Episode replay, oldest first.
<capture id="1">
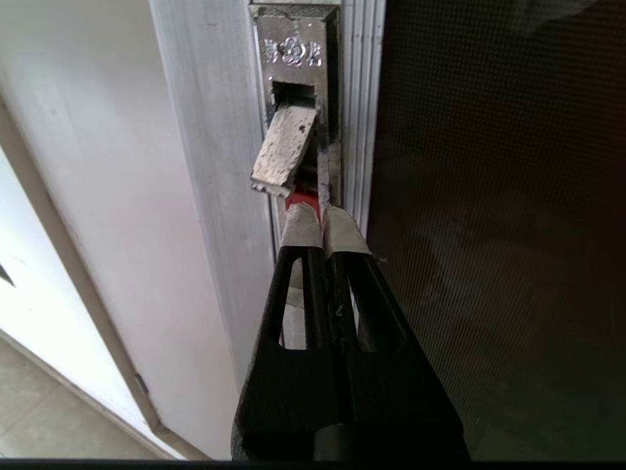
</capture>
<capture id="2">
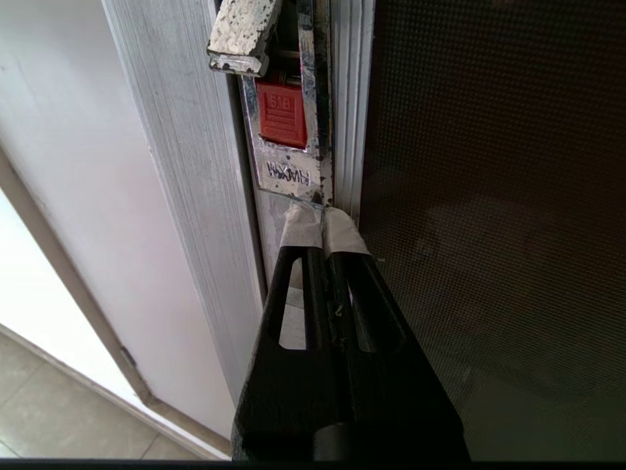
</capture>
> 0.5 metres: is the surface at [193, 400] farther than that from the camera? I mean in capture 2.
yes
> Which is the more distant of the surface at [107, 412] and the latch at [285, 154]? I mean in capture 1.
the surface at [107, 412]
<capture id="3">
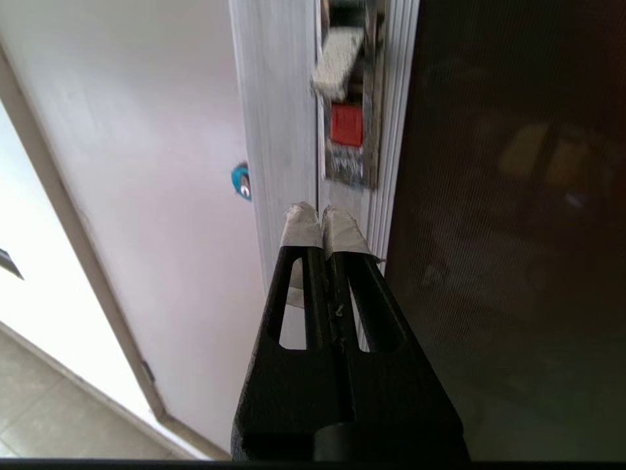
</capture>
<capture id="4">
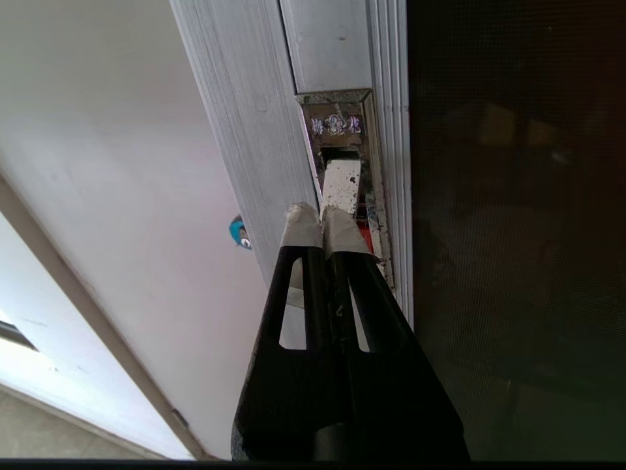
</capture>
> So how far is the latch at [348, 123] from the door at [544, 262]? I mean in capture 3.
0.10 metres
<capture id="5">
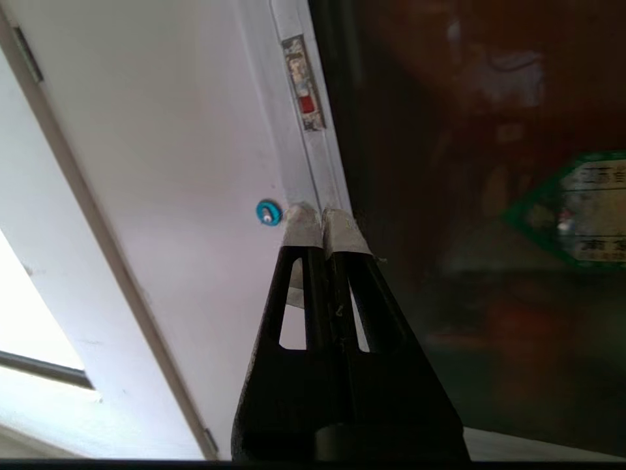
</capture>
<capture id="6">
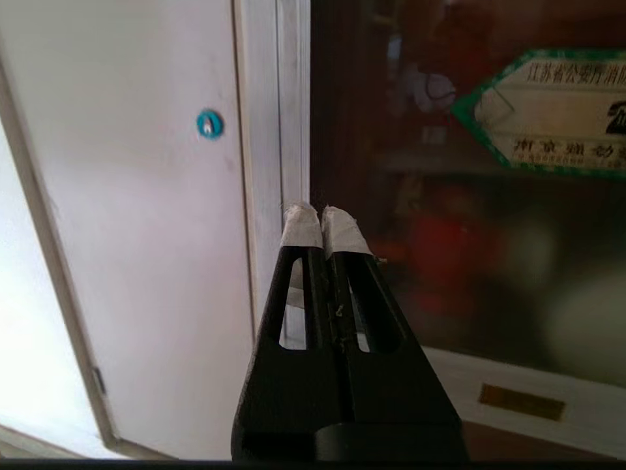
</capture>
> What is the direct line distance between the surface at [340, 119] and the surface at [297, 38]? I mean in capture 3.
0.04 metres
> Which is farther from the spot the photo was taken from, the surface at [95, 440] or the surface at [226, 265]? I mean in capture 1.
the surface at [95, 440]
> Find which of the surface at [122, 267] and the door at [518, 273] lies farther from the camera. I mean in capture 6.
the surface at [122, 267]
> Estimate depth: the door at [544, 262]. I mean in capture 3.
0.18 metres
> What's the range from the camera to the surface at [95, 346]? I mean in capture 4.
0.99 metres
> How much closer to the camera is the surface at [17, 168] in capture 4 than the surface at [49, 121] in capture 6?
0.20 metres
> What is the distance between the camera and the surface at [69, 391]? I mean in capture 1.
1.59 metres
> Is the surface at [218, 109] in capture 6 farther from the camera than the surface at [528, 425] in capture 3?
yes
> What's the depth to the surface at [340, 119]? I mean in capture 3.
0.17 metres
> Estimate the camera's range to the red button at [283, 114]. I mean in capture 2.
0.10 metres
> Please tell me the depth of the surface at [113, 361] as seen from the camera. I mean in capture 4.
1.00 metres
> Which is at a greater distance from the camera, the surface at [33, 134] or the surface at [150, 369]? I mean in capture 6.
the surface at [150, 369]
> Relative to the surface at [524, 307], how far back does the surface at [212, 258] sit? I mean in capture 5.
0.47 metres
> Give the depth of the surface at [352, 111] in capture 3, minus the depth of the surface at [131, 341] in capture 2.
-0.90 metres
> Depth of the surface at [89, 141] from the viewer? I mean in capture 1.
0.61 metres
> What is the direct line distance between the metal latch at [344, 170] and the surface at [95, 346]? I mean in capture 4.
1.04 metres
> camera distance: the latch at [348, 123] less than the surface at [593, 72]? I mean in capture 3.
no
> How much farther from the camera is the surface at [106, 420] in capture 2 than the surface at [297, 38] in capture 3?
1.27 metres
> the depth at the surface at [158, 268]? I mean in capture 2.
0.71 metres
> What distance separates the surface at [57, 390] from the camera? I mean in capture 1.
1.60 metres
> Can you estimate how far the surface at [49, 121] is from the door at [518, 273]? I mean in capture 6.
0.94 metres
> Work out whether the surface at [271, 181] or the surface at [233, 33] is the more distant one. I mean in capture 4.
the surface at [271, 181]
